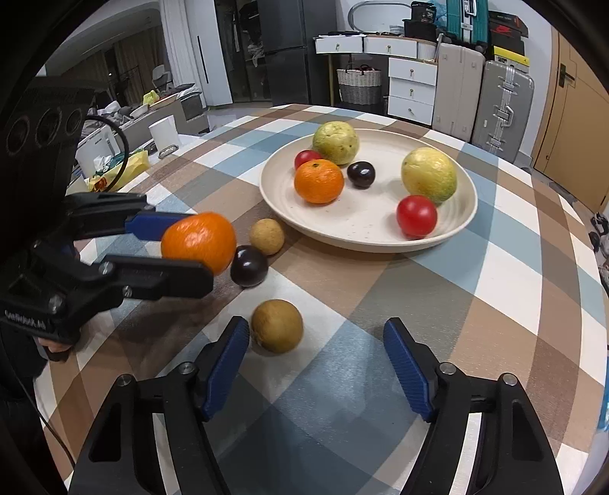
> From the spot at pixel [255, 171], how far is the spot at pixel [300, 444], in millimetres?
265 millimetres
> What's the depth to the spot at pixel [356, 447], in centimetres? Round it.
9 centimetres
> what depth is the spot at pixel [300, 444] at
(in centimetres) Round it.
9 centimetres
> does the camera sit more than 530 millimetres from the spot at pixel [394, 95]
Yep
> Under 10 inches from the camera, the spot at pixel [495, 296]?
Yep
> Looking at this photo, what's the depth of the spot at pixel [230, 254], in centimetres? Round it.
11 centimetres
